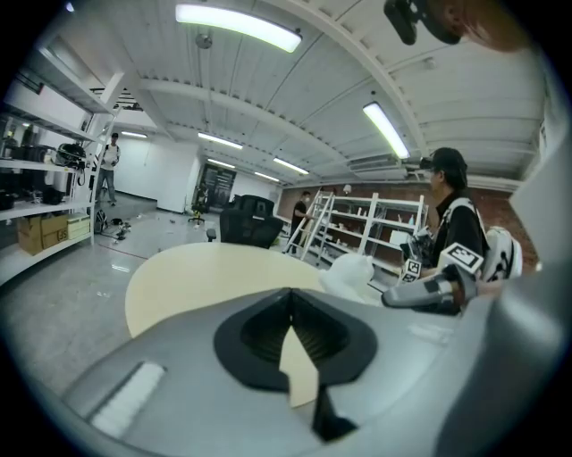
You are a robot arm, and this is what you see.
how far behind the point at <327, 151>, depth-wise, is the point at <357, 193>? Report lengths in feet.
About 2.4 feet
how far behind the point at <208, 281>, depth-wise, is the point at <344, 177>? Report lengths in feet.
About 10.9 feet
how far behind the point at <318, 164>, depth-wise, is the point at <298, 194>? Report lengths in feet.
About 3.1 feet
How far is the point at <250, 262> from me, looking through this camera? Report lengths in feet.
About 2.2 feet
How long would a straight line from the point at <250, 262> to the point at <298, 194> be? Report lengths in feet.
About 13.4 feet
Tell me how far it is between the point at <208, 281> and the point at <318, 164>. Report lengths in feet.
About 12.7 feet
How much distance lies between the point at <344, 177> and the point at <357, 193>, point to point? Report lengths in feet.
About 2.4 feet
